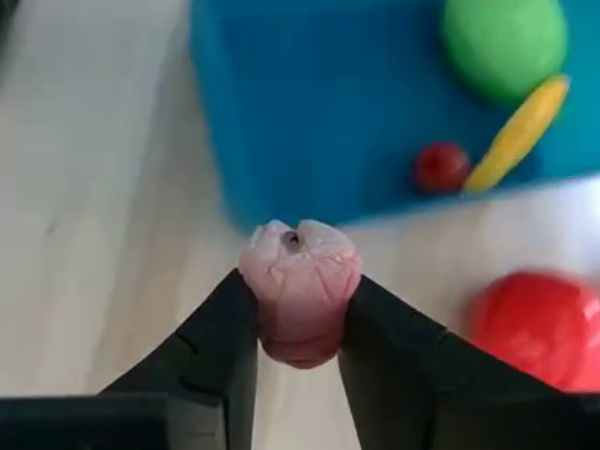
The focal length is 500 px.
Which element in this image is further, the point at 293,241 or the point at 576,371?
the point at 576,371

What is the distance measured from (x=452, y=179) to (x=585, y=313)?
71mm

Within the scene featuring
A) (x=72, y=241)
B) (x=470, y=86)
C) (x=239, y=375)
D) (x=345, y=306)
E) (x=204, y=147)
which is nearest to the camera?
(x=239, y=375)

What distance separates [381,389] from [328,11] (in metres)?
0.207

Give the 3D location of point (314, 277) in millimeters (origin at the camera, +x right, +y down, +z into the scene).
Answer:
(2, 10, 92)

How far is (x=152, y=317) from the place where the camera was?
187mm

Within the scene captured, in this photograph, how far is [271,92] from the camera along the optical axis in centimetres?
22.3

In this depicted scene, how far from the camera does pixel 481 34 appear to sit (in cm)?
22.3

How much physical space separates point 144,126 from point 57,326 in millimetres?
86

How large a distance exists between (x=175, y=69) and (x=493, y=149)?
146 millimetres

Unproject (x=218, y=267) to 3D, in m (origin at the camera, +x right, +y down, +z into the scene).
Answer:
(-0.033, 0.017, 0.199)

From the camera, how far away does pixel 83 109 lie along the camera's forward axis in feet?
0.640

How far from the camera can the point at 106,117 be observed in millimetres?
197

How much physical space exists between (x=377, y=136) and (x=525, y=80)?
2.71 inches

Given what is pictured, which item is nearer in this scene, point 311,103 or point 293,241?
point 293,241

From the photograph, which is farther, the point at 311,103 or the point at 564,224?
the point at 564,224

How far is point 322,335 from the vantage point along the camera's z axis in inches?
3.73

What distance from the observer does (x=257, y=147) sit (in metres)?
0.215

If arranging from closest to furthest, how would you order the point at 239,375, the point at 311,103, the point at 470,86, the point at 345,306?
the point at 239,375, the point at 345,306, the point at 311,103, the point at 470,86

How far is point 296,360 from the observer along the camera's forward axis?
0.321 ft

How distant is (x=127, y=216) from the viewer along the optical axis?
0.192 m

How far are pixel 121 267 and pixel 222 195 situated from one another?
4.9cm

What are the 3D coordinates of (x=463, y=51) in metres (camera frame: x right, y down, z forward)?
(0.074, -0.080, 0.233)
